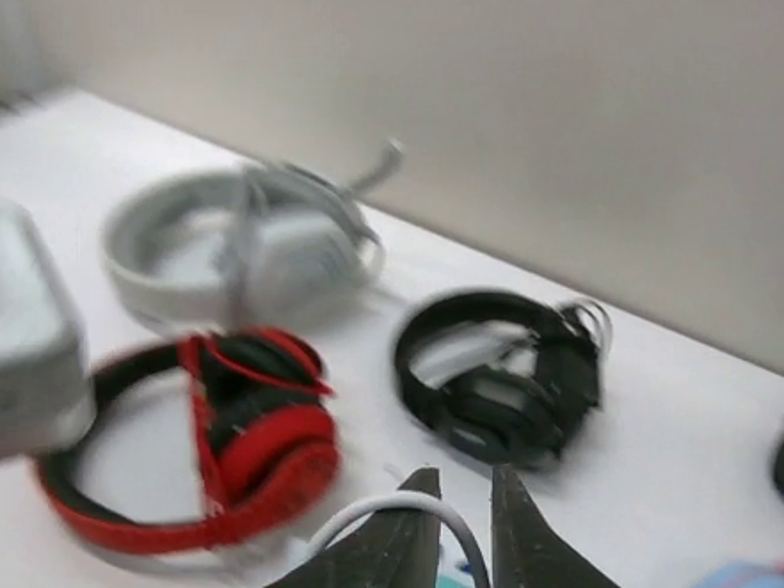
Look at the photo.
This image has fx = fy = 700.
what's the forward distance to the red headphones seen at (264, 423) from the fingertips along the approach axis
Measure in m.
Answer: approx. 0.171 meters
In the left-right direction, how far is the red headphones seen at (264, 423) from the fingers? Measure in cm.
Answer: left: 12.9 centimeters
